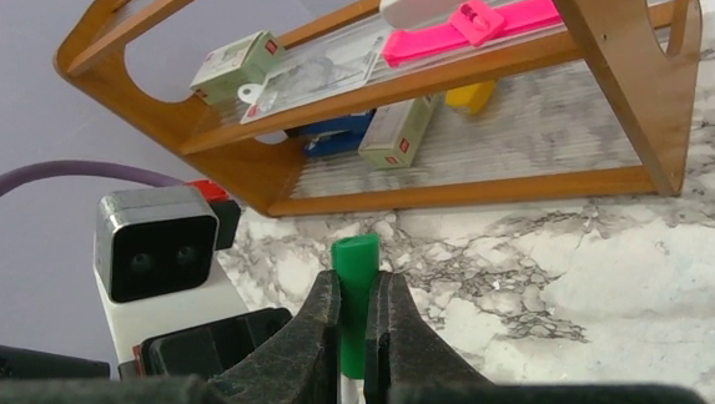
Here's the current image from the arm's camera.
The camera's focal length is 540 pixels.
### Next: depth of pixel (129, 107) minus depth of pixel (654, 298). (in inches) Leave out the unit.
9.6

### Next: depth of pixel (325, 201) minus depth of pixel (220, 307). (in inches) Leave out the unit.
15.7

### Next: depth of pixel (100, 192) minus depth of pixel (443, 162). (in inches) Leave out the unit.
5.9

